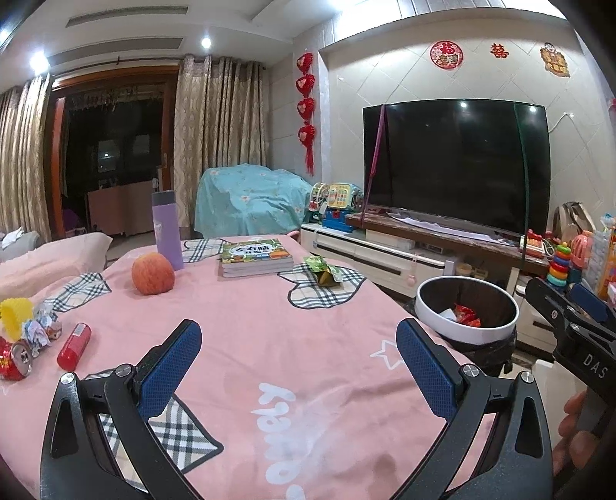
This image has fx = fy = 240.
(1) Which is nearer to us in this shot, the spot at (284, 362) or the books at (254, 257)?
[A] the spot at (284, 362)
[B] the books at (254, 257)
Solution: A
(2) i need the depth for the pink counter at (270, 346)
[A] 29 cm
[B] 46 cm
[C] 18 cm
[D] 11 cm
Solution: A
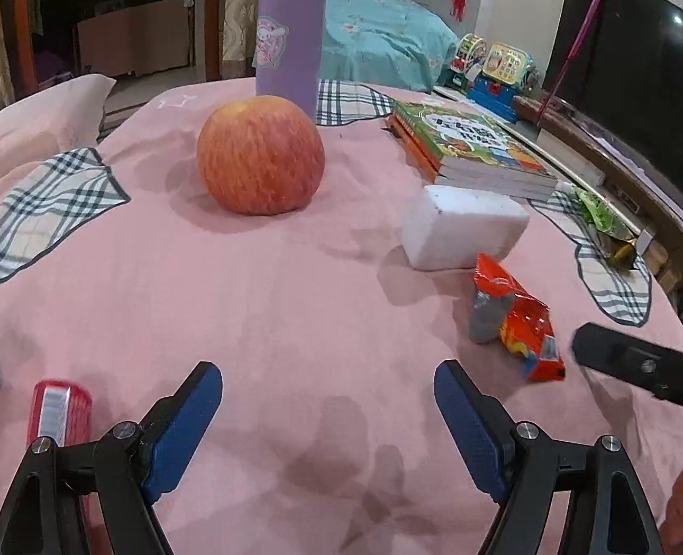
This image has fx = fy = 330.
(3) Which is nearer to us in this shot, the spot at (350, 292) or the red tube at (61, 412)?
[A] the red tube at (61, 412)
[B] the spot at (350, 292)
Solution: A
(4) i need the depth for the apple at (262, 158)
[A] 41 cm
[B] 19 cm
[C] 9 cm
Solution: B
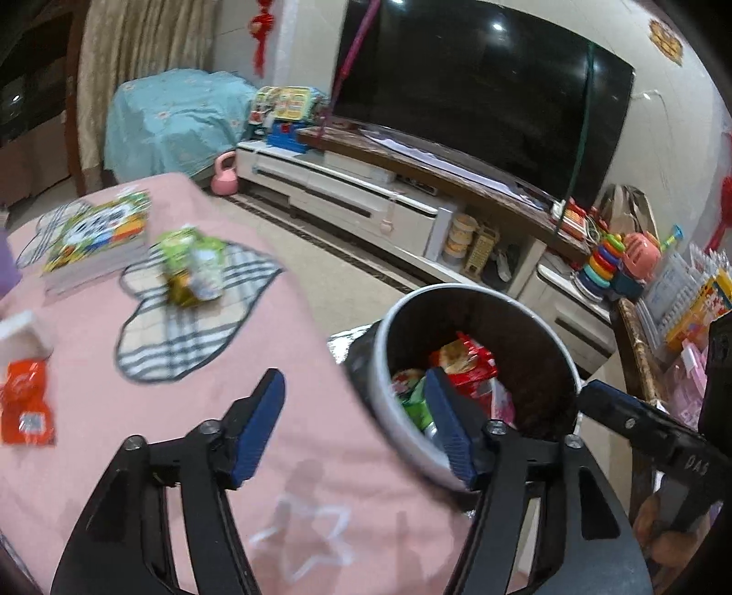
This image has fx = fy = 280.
(5) Which is nearer to us in this shot, the pink table at (202, 397) or the red snack bag at (466, 366)?
[A] the pink table
[B] the red snack bag
Solution: A
(6) i need the depth for the round trash bin at (537, 323)
[A] 5 cm
[B] 25 cm
[C] 11 cm
[D] 2 cm
Solution: B
